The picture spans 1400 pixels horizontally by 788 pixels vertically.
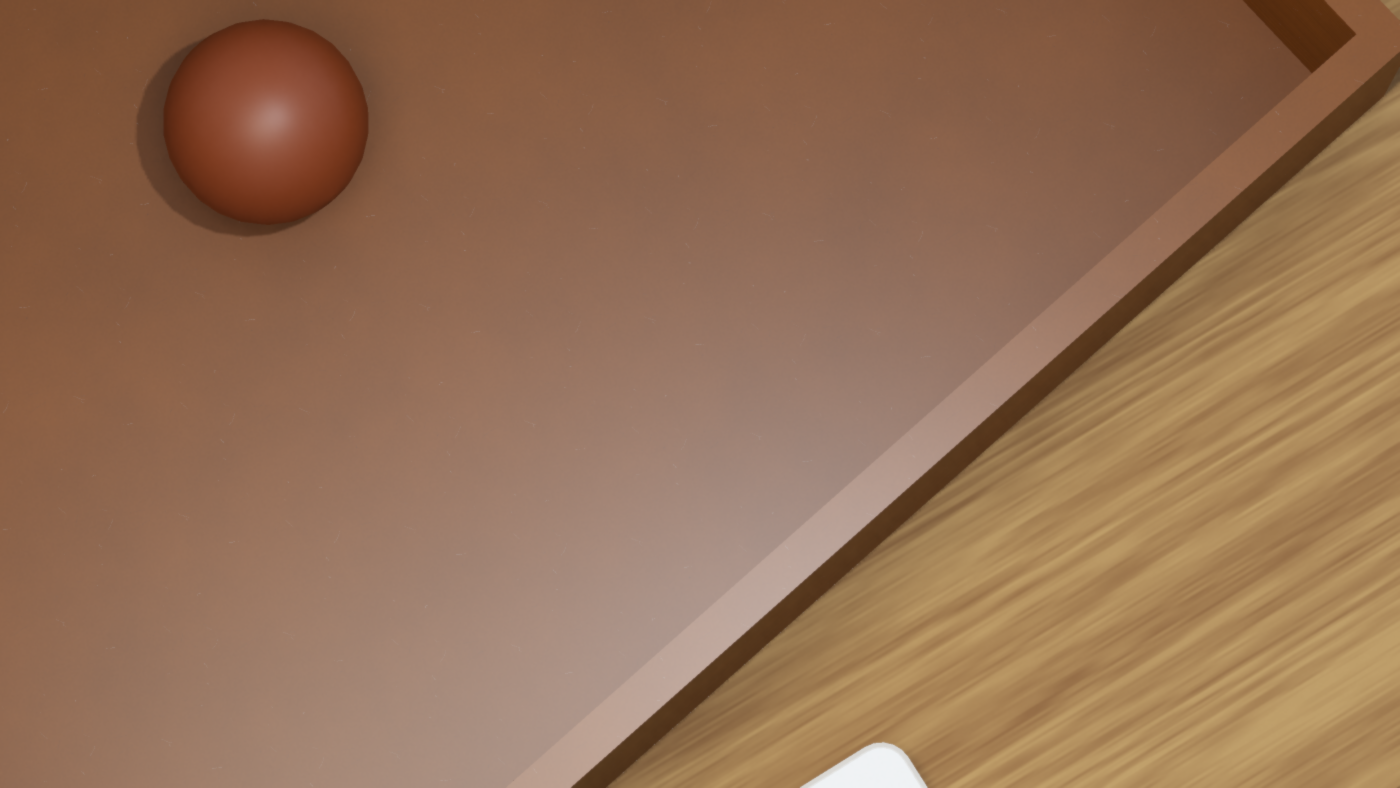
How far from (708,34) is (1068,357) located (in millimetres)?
171

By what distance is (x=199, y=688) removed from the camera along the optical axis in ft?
5.49

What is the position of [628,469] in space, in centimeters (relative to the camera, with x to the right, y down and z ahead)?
(-2.3, 2.5, 168.8)

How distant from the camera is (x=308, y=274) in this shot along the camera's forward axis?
1.70m

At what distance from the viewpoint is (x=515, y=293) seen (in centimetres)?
169.9

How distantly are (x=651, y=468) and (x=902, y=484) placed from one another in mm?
108

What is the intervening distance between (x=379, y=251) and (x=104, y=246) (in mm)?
91

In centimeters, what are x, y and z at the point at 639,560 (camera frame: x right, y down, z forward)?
(-2.0, 5.4, 168.2)

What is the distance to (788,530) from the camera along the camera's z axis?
168.4 cm

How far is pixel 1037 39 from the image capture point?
67.60 inches

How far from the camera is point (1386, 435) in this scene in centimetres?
169.4

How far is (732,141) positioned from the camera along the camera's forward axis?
1710 millimetres

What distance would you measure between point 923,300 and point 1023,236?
1.57 inches

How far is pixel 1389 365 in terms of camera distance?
1699 millimetres

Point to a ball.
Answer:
(265, 122)
